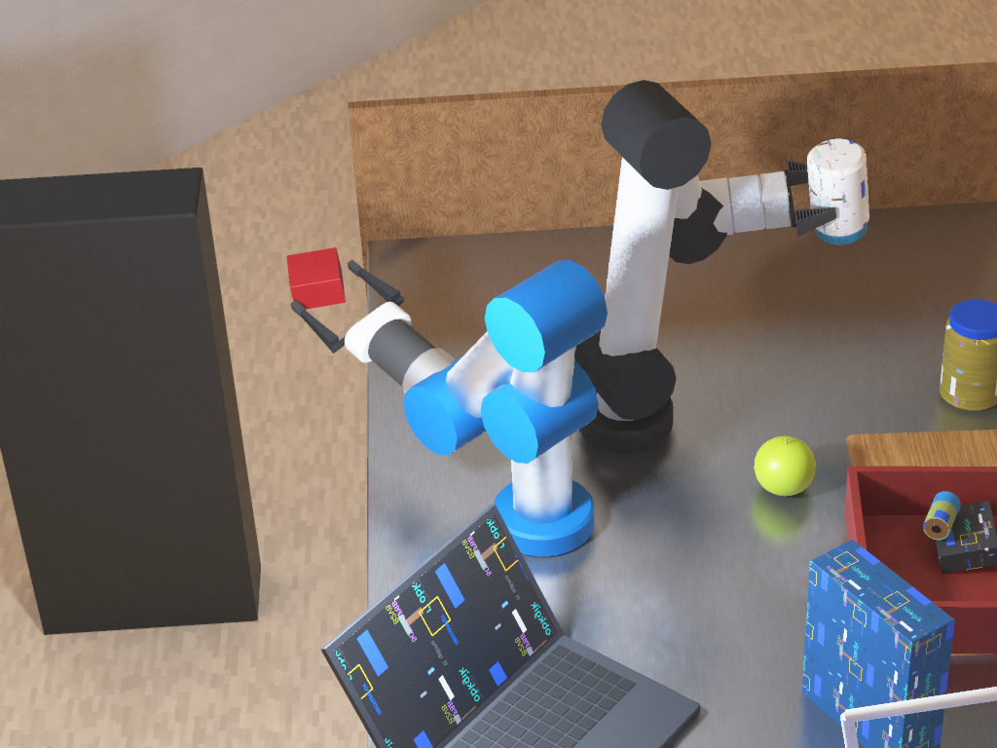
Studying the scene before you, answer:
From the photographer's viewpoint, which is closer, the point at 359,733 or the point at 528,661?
the point at 528,661

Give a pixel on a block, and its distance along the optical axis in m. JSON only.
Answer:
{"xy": [316, 278], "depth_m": 2.770}

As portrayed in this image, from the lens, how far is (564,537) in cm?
260.0

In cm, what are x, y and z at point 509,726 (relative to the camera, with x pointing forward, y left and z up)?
(236.6, -1.3, -40.2)

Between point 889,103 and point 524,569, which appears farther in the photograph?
point 889,103

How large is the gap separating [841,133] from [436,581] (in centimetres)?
116.3

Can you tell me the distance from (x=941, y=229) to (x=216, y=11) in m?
2.144

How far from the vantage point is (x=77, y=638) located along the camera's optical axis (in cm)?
352.3

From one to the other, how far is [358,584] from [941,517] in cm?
134.1

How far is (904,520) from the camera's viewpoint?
8.661 feet

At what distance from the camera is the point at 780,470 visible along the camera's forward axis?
2.649 meters

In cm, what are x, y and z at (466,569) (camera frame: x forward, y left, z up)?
(240.2, 3.7, -22.6)

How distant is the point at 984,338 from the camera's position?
2.747 metres

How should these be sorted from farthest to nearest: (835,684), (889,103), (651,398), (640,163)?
(889,103)
(651,398)
(640,163)
(835,684)

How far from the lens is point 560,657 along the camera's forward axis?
8.047 feet

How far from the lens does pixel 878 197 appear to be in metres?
3.236

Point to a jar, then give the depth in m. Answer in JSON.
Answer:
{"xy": [839, 189], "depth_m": 2.704}

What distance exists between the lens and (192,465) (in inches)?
131.03

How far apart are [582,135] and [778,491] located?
0.739 metres
